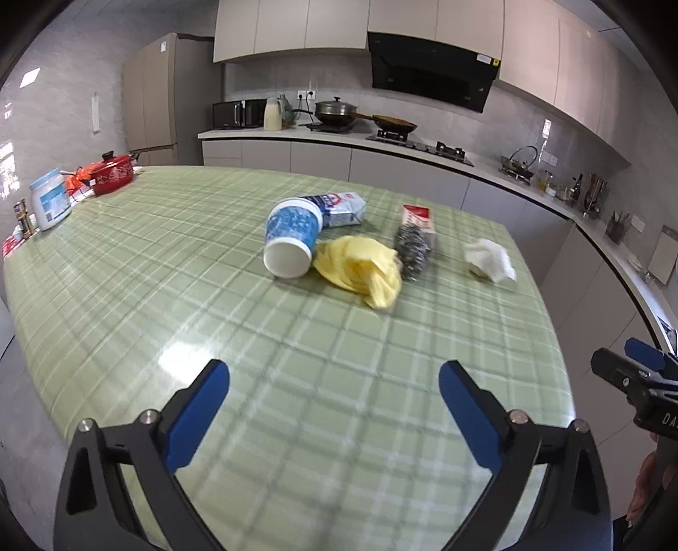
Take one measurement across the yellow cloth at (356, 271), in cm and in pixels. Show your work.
True size ~ 6.5 cm
Edges: (346, 290), (375, 240)
Size in the image = sqrt((375 - 346)**2 + (290 - 240)**2) = 58 px
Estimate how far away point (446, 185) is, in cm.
138.7
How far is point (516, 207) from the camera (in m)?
1.278
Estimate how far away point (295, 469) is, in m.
0.142
